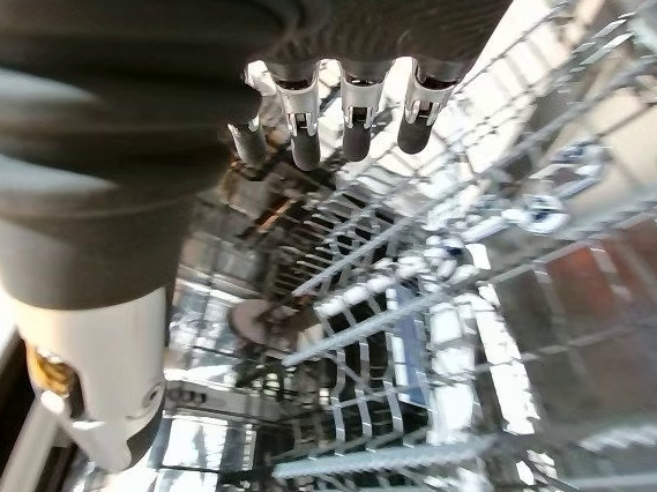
If you measured from the camera, would the surface at (551,419) or the surface at (441,260) be closer? Reply in plain English.
=> The surface at (551,419) is nearer.
Are the camera and the surface at (433,407) more than 400 mm apart? Write 1 for yes and 0 for no.
=> 0
Range to the surface at (646,418)? Reply in plain English.
=> It's 146 mm away.
How far away does the surface at (114,412) sit from the point where this was shot? Reply in plain English.
=> About 78 mm from the camera.
How far does the surface at (166,255) lie from the point of view of this shot? Reply in plain English.
=> It's 63 mm away.
Can you measure the surface at (433,407) to the surface at (353,35)? Reply in plain English.
=> About 289 mm.
